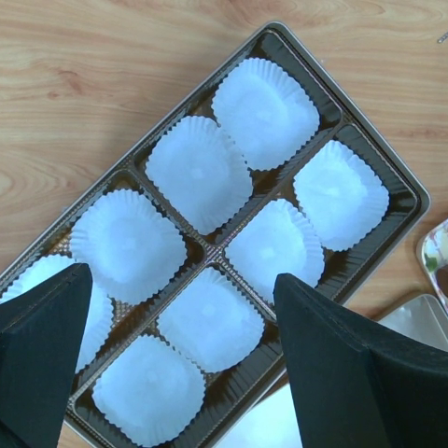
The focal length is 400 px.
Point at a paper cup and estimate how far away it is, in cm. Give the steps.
Pixel: (265, 111)
Opposite edges: (231, 136), (299, 85)
Size in the image = √((299 - 231)² + (136 - 85)²) = 85 px
Physical size ≈ 7.0 cm
Depth = focal length × physical size / size in the image = 400 × 7.0 / 85 = 32.9 cm
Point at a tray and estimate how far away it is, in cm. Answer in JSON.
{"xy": [238, 386], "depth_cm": 32.5}
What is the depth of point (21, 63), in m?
0.326
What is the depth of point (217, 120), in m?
0.334
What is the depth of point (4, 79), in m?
0.324
